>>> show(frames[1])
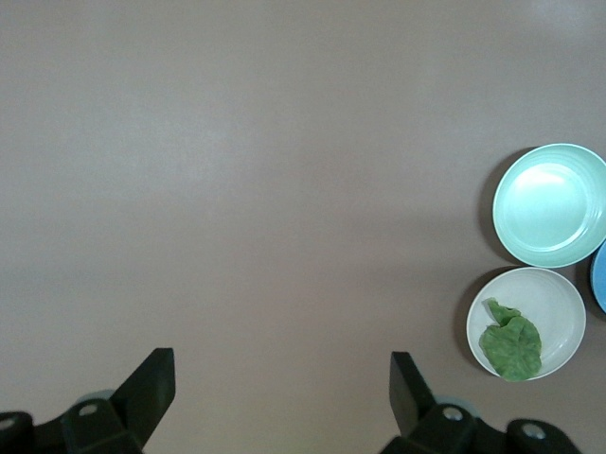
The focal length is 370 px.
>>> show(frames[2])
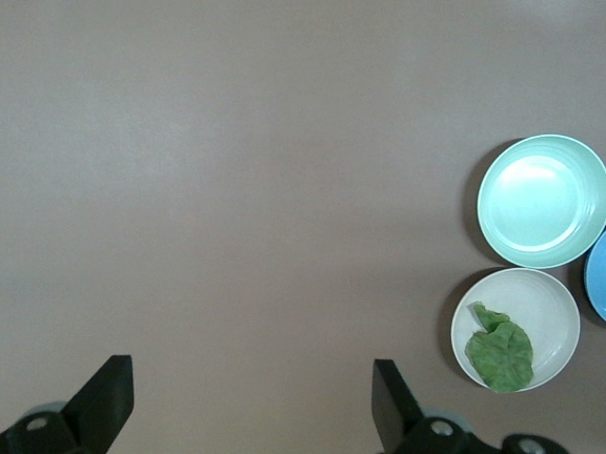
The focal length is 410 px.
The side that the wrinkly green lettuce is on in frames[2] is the right.
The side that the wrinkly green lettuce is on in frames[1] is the right.
